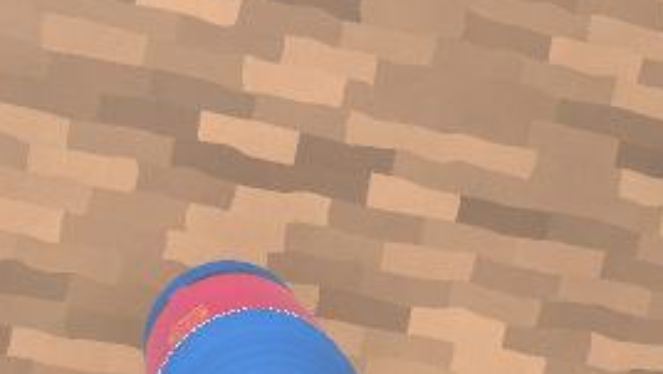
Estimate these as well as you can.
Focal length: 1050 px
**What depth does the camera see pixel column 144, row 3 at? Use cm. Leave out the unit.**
27.2

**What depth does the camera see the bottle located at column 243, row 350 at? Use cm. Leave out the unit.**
20.4

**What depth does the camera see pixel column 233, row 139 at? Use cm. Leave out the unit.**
28.1

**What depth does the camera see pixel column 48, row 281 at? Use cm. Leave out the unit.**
27.4

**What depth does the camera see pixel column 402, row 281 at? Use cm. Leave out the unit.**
29.4

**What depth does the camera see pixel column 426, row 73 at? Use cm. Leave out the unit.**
28.9

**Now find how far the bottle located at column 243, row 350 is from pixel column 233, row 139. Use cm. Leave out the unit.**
8.9

